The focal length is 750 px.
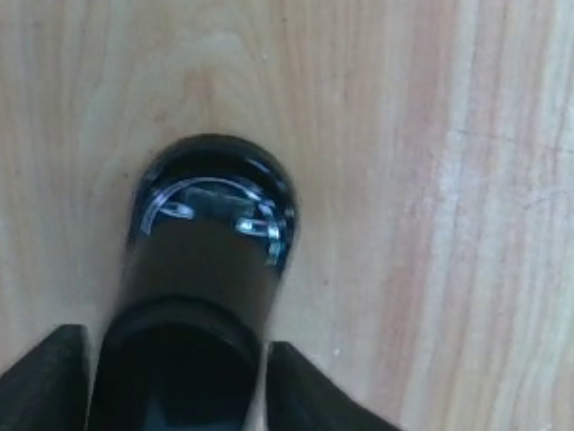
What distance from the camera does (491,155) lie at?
0.541 ft

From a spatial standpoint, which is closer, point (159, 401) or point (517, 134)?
point (159, 401)

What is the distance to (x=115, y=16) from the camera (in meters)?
0.15

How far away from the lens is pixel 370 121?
16.2 cm

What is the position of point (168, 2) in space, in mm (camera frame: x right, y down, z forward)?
(-24, -43, 152)

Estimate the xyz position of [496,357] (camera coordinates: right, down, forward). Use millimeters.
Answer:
(49, 34, 182)

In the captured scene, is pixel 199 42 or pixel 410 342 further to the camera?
pixel 410 342

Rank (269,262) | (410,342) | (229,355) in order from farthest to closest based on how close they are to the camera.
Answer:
(410,342), (269,262), (229,355)

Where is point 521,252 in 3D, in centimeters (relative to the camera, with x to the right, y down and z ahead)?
(5.1, 0.8, 17.3)

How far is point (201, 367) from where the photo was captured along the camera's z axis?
4.51 inches

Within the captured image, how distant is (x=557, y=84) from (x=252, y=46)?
6.2 centimetres

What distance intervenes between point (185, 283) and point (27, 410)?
3.3 centimetres

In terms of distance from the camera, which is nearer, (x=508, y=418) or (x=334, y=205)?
(x=334, y=205)

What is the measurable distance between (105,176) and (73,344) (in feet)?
0.16

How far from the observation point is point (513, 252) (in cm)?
17.3

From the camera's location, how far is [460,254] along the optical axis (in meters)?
0.17

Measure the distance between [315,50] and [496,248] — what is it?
0.06 metres

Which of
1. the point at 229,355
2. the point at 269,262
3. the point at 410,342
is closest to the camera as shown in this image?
the point at 229,355

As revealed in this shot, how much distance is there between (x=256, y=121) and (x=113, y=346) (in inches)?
2.58

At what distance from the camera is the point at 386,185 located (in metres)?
0.17

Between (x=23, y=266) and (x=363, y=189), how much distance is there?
81 millimetres

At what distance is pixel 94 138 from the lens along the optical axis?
0.16 m

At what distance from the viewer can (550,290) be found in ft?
0.58
